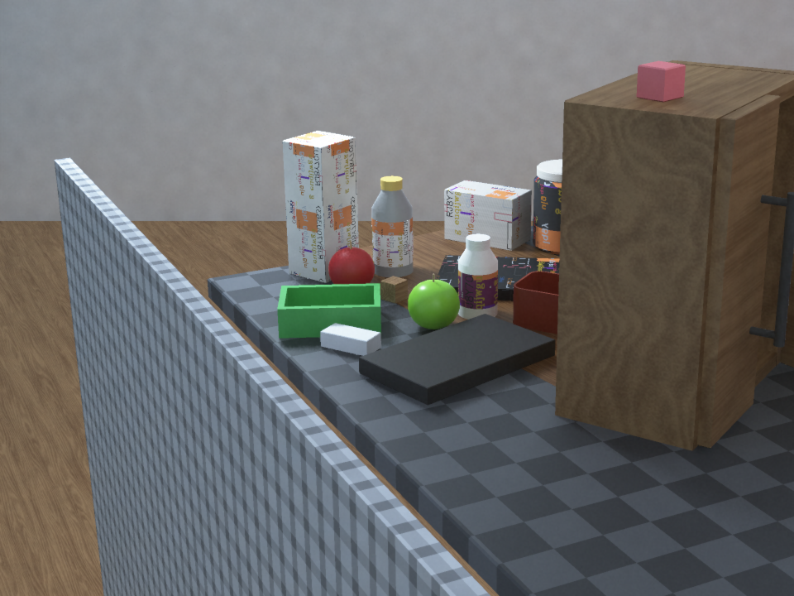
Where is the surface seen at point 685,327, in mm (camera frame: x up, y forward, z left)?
(-28, 1221, -277)

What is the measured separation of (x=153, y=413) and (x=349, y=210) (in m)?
0.517

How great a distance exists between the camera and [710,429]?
1250mm

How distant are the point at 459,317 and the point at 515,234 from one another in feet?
0.952

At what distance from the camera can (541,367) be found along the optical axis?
4.776 ft

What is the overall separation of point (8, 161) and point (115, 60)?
0.645 meters

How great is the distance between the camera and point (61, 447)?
338.1cm

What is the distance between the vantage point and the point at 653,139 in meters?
1.182

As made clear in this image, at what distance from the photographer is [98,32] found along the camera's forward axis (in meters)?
5.069

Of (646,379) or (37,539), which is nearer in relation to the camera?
(646,379)

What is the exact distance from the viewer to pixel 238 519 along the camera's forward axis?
1.082 metres

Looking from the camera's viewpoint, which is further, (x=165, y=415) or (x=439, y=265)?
(x=439, y=265)

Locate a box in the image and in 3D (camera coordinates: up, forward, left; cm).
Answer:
(319,200), at (13.0, 170.1, 10.4)

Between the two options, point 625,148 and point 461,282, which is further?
point 461,282

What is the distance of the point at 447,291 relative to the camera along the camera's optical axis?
1549 mm

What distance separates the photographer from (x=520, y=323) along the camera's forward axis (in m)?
1.572

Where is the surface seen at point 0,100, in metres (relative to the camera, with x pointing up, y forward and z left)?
(0.807, 5.190, 1.622)

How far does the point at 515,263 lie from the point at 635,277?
0.523 metres
